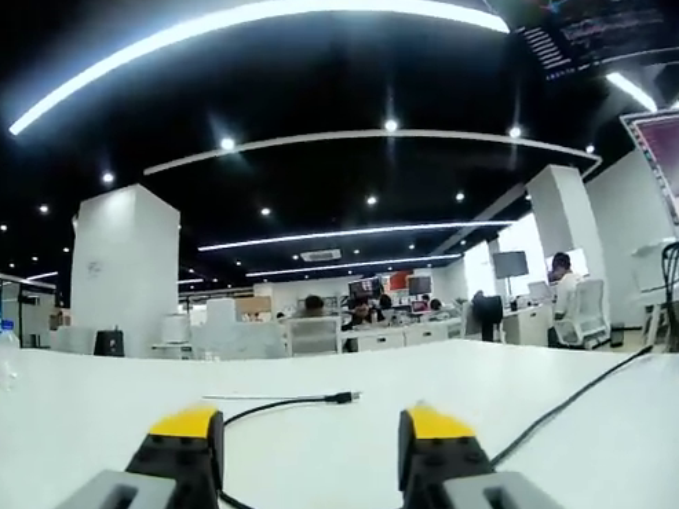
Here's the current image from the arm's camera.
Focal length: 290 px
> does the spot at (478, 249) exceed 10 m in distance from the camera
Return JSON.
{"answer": false}
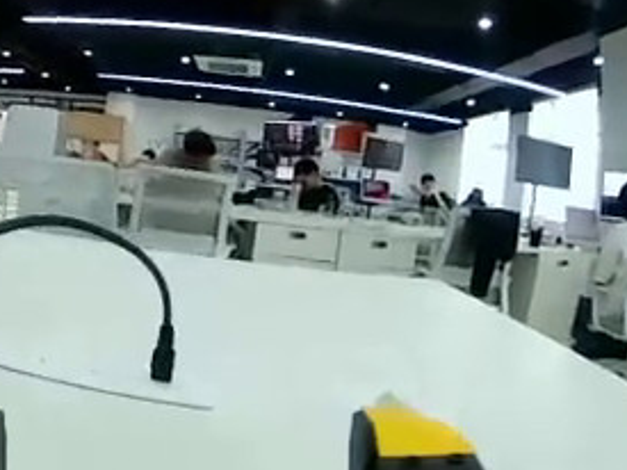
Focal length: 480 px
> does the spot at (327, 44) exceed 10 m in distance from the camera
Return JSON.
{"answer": false}
